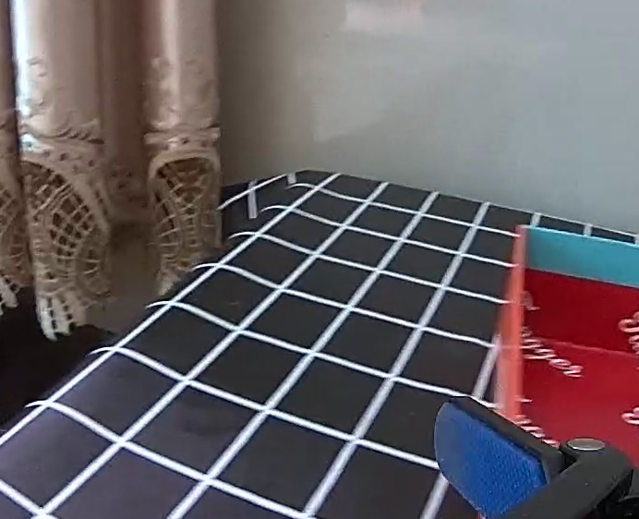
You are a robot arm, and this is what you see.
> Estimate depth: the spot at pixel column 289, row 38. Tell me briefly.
The depth is 0.554 meters.
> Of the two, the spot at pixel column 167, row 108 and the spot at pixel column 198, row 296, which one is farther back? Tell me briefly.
The spot at pixel column 167, row 108 is farther.
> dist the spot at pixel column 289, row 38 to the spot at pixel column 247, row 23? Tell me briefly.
Close to 0.040 meters.
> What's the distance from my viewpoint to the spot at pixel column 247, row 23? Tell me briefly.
Estimated at 0.560 meters.
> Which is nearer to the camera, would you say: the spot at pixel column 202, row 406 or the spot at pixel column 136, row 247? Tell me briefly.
The closer one is the spot at pixel column 202, row 406.
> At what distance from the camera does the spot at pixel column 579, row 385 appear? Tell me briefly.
About 0.301 meters.
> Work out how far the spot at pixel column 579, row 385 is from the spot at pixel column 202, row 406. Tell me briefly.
I'd say 0.170 meters.
